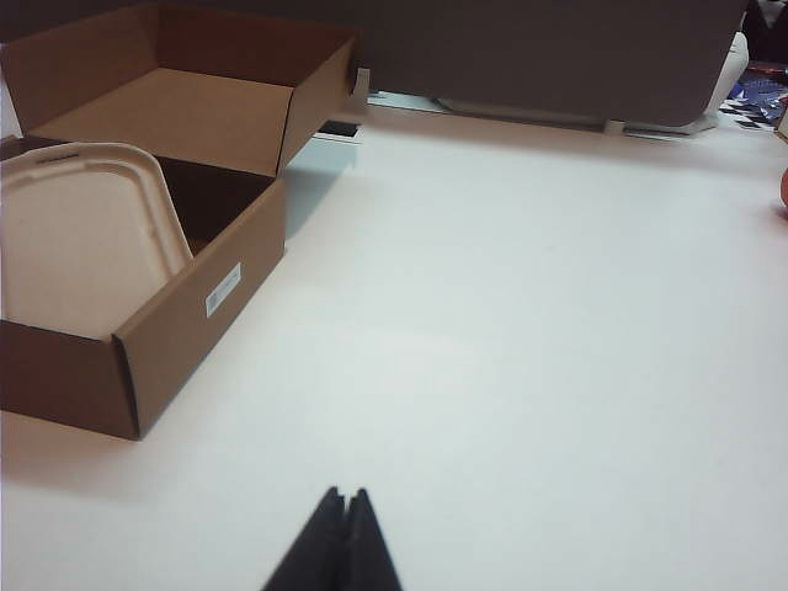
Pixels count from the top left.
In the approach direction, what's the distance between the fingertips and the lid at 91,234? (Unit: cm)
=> About 24.1 centimetres.
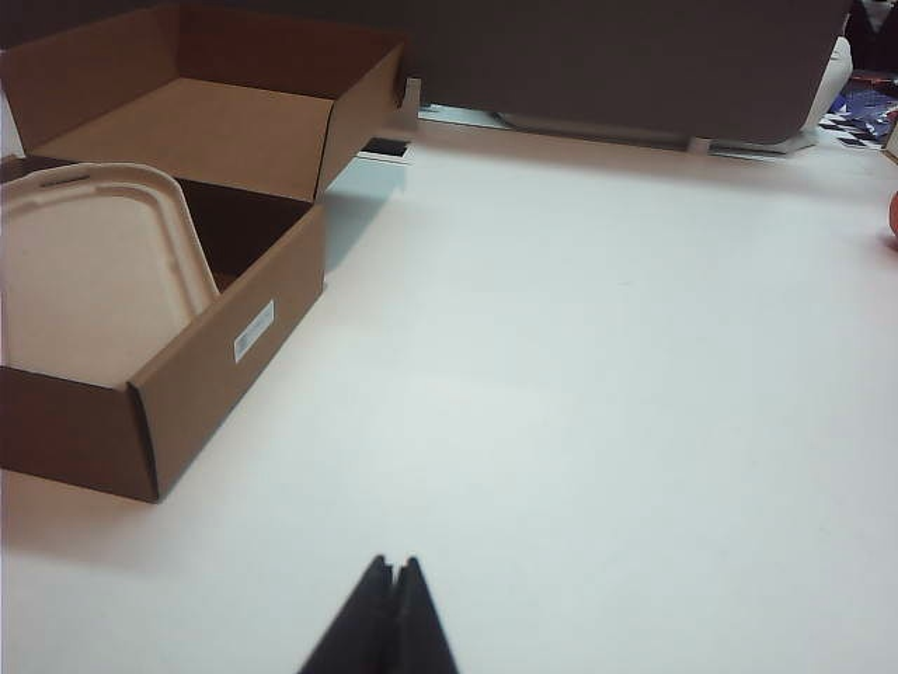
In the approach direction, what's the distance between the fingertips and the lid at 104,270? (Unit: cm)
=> About 23.8 centimetres.
